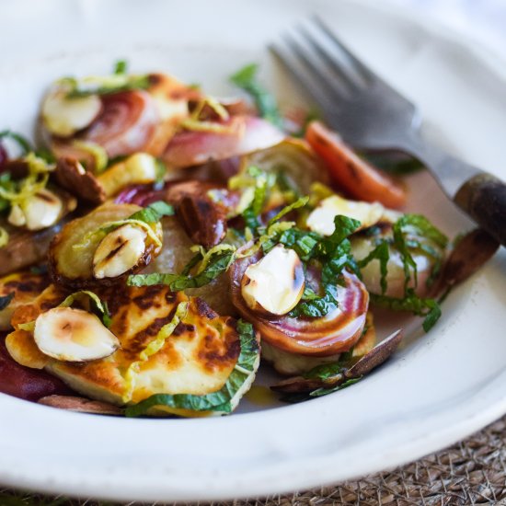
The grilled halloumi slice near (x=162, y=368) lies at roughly two hundred sixty-eight millimetres from the camera.
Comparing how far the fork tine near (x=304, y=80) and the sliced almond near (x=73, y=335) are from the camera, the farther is the fork tine.
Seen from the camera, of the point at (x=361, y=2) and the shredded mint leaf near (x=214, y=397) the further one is the point at (x=361, y=2).
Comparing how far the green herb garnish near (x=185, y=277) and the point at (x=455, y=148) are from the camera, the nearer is the green herb garnish near (x=185, y=277).
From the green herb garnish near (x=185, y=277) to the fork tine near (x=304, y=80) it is one hundred thirty-five millimetres.
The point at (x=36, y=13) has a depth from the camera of three hundred ninety-three millimetres.
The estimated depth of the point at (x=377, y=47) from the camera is four hundred one millimetres.
